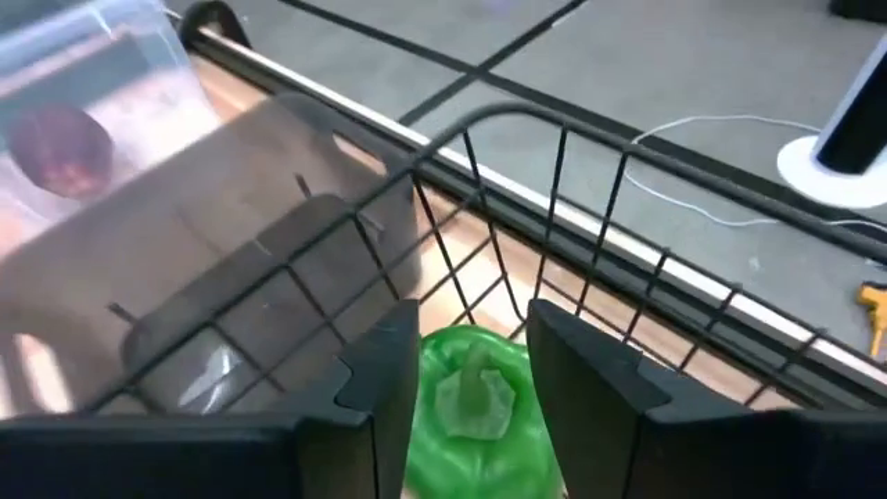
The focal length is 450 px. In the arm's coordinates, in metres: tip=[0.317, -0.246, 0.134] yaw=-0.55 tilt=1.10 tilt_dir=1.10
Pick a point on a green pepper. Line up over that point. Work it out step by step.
Green pepper: at (481, 452)
Where the gripper would land: (499, 415)
Offset right in the image ≈ -0.006 m
Offset up in the image ≈ -0.011 m
Image right, in the arm's axes = (cos(yaw), sin(yaw)) = (cos(-0.55), sin(-0.55)) = (0.853, -0.523)
Image up, in the arm's axes = (-sin(yaw), cos(yaw)) = (0.523, 0.853)
Move = offset right · image right + offset up · image up = -0.006 · (0.853, -0.523) + (-0.011) · (0.523, 0.853) = (-0.011, -0.006) m
Target = tip + move = (0.317, -0.246) + (-0.011, -0.006) = (0.306, -0.252) m
Length of the move = √((-0.011)² + (-0.006)²) = 0.013 m
Already lined up (within 0.02 m)? 0.013 < 0.02, so yes
